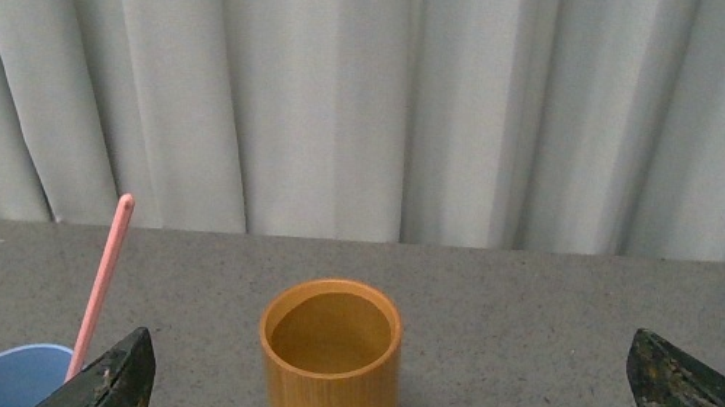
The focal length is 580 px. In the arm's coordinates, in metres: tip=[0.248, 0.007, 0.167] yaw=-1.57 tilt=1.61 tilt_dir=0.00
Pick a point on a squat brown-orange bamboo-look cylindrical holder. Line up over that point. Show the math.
Squat brown-orange bamboo-look cylindrical holder: pixel (329, 397)
Spot straight below the gripper: below the image
Offset right in the image ≈ -0.015 m
Offset up in the image ≈ 0.150 m
Image right, in the arm's axes = (cos(yaw), sin(yaw)) = (cos(-1.57), sin(-1.57)) = (0.001, -1.000)
Image up, in the arm's axes = (-sin(yaw), cos(yaw)) = (1.000, 0.001)
Move = offset right × image right + offset up × image up = -0.015 × (0.001, -1.000) + 0.150 × (1.000, 0.001) = (0.150, 0.015) m
Target = tip + move = (0.248, 0.007) + (0.150, 0.015) = (0.398, 0.022) m
Length of the move = √(0.150² + 0.015²) = 0.151 m
Lined up before the move (within 0.02 m)? 0.151 ≥ 0.02, so no
